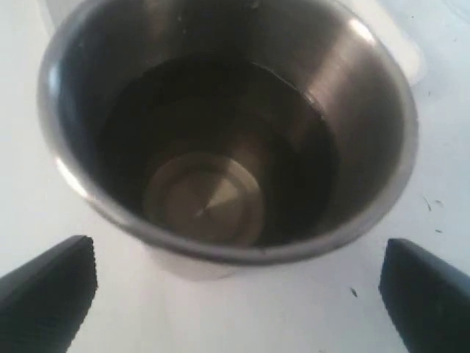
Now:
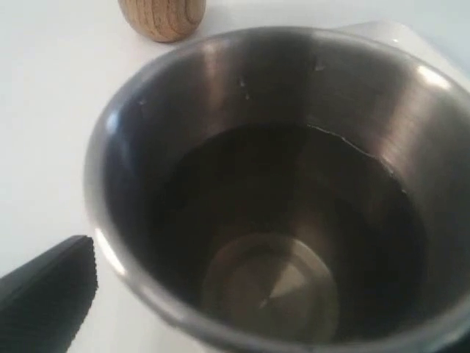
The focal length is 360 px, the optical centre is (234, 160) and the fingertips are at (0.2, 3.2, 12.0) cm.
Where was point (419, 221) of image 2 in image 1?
[333, 145]
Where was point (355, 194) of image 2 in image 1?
[283, 120]
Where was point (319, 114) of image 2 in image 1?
[254, 49]
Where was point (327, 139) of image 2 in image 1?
[261, 73]
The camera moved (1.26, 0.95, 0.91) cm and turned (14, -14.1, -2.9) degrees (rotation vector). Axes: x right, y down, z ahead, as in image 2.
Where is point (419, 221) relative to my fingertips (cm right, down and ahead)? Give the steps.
In image 1: (333, 145)
Lens distortion: small
Corrected for the turn = (333, 145) rotated by (-14, 14.1, 2.9) degrees = (440, 246)
Parallax in y = 246 - 221 = 25 px
Pixels from centre = 246 - 160 = 86 px
Depth = (focal length * move down - pixels from centre * move ahead) / parallax = (360 * 0.95 - 86 * 0.91) / 25 = (342 - 78.26) / 25 = 263.74 / 25 = 10.5 cm
Right of the camera = (x - centre x) * depth / focal length = (419 - 234) * 10.5 / 360 = 5.4 cm
Down from the camera = (y - centre y) * depth / focal length = (221 - 160) * 10.5 / 360 = 1.8 cm
From the fingertips = (right, down, depth) - fingertips = (5.4, 1.8, 10.5) - (0.2, 3.2, 12.0) = (5.2, -1.4, -1.5) cm
Between the fingers? no
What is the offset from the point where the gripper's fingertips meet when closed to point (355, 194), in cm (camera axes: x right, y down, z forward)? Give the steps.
In image 1: (283, 120)
Lens distortion: small
Corrected for the turn = (283, 120) rotated by (-14, 14.1, 2.9) degrees = (379, 214)
Parallax in x = 379 - 355 = 24 px
Pixels from centre = 379 - 234 = 145 px
Depth = (focal length * move right - pixels from centre * move ahead) / parallax = (360 * 1.26 - 145 * 0.91) / 24 = (453.6 - 131.95) / 24 = 321.65 / 24 = 13.4 cm
Right of the camera = (x - centre x) * depth / focal length = (355 - 234) * 13.4 / 360 = 4.5 cm
Down from the camera = (y - centre y) * depth / focal length = (194 - 160) * 13.4 / 360 = 1.3 cm
From the fingertips = (right, down, depth) - fingertips = (4.5, 1.3, 13.4) - (0.2, 3.2, 12.0) = (4.3, -1.9, 1.4) cm
Between the fingers? no
